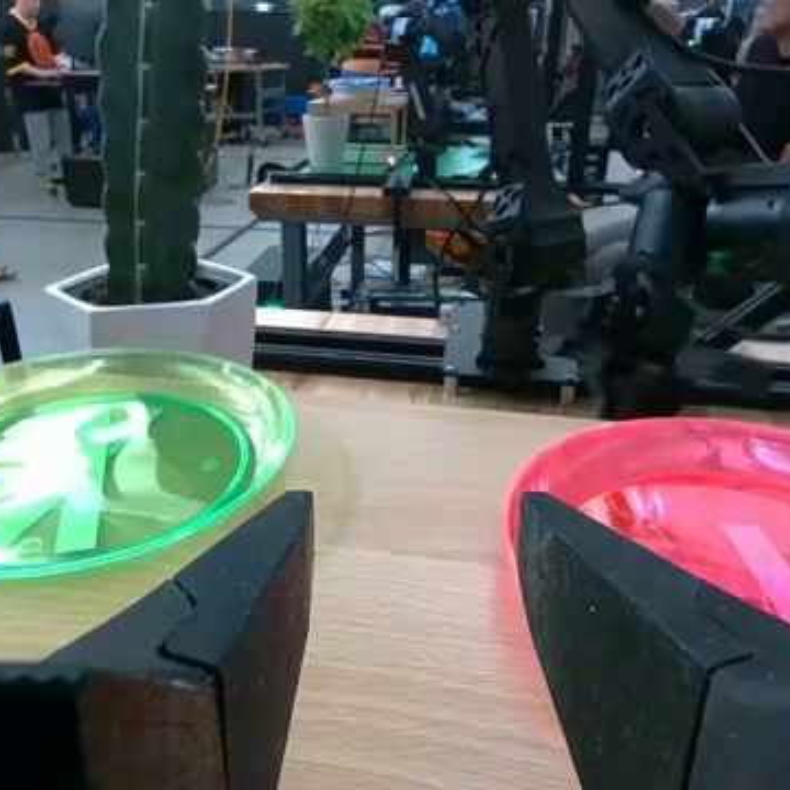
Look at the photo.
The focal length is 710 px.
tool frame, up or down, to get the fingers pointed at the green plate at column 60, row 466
down
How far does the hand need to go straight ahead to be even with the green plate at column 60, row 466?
15.2 centimetres
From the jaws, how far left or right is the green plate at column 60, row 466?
12.7 centimetres left
